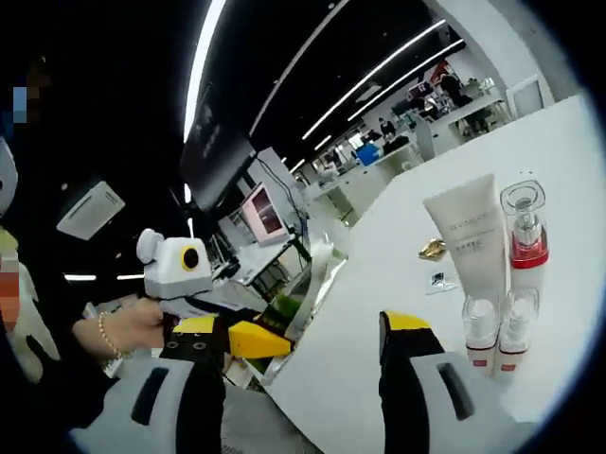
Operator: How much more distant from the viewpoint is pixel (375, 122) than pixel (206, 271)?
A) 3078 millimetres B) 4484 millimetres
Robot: B)
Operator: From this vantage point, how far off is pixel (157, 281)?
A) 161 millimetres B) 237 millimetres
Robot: A)
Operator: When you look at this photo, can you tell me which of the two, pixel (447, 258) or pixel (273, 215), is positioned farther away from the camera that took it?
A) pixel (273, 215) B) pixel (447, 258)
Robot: A)
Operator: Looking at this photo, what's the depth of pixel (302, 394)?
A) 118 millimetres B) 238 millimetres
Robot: B)
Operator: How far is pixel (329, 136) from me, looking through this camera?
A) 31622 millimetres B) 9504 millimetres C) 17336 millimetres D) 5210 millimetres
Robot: D)
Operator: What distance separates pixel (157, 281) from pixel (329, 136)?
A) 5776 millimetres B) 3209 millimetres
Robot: A)
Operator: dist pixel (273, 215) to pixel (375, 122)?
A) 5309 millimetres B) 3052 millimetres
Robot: A)
